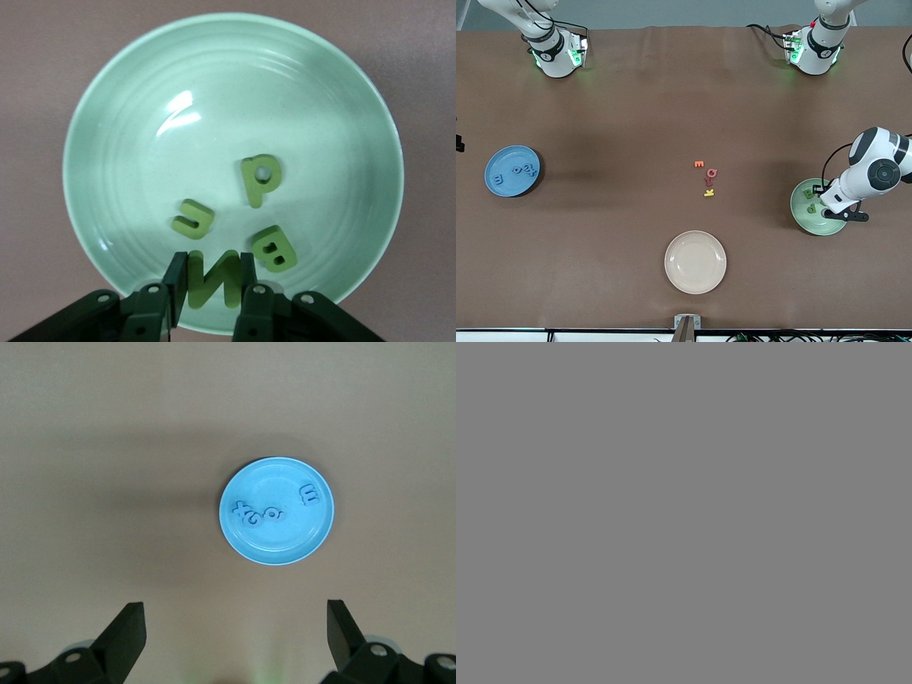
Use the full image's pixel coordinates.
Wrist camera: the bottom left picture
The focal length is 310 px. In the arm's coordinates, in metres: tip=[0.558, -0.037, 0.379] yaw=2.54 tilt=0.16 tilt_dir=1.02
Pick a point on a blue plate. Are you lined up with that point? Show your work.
Blue plate: pixel (266, 544)
Spot straight below the gripper: (245, 470)
Offset right in the picture ≈ 0.037 m
Offset up in the picture ≈ -0.140 m
Picture right, in the arm's axes = (cos(yaw), sin(yaw)) = (cos(2.54), sin(2.54)) = (-0.824, 0.566)
Picture up, in the arm's axes = (-sin(yaw), cos(yaw)) = (-0.566, -0.824)
Move = offset right × picture right + offset up × picture up = 0.037 × (-0.824, 0.566) + (-0.140) × (-0.566, -0.824) = (0.049, 0.136) m
New position = tip + move = (0.558, -0.037) + (0.049, 0.136) = (0.607, 0.099) m
Length of the move = √(0.049² + 0.136²) = 0.145 m
Lined up (within 0.02 m)? 0.145 ≥ 0.02, so no
